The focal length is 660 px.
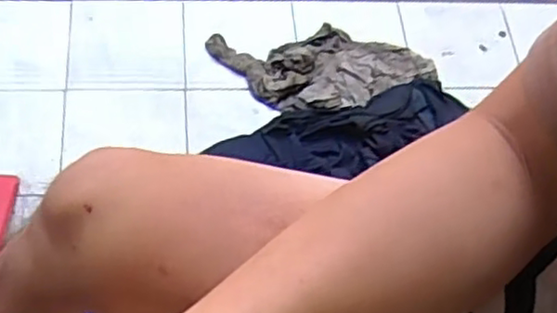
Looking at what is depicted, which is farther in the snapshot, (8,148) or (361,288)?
(8,148)

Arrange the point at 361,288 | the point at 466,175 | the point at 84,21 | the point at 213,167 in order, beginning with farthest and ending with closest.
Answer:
the point at 84,21, the point at 213,167, the point at 466,175, the point at 361,288

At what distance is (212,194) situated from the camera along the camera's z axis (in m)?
0.341

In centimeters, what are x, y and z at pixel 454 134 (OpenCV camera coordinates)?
(8.9, -1.1, 35.4)

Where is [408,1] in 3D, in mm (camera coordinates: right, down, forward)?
(234, -282, 1286)

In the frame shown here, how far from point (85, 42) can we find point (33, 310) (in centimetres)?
80.8

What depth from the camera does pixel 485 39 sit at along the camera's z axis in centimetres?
126.8

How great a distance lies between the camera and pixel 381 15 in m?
1.308

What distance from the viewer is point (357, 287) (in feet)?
0.936

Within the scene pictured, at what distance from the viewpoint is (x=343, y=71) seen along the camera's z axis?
114.0 centimetres

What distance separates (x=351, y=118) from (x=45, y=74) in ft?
1.697

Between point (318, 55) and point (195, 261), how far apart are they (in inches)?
34.40

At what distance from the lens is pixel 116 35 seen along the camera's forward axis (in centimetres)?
116.9

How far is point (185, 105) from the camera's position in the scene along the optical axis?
1100mm

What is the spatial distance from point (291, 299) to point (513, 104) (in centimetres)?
15.4

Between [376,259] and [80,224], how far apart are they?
151 mm

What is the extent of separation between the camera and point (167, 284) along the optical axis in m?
0.325

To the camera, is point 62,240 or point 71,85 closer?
point 62,240

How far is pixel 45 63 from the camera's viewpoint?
44.16 inches

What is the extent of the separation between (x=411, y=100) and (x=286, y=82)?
8.35 inches

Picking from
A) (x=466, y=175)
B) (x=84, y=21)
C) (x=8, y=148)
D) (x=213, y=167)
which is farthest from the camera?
(x=84, y=21)

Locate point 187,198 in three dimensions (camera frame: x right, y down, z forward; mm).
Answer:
(-47, 21, 335)

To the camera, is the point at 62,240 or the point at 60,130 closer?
the point at 62,240
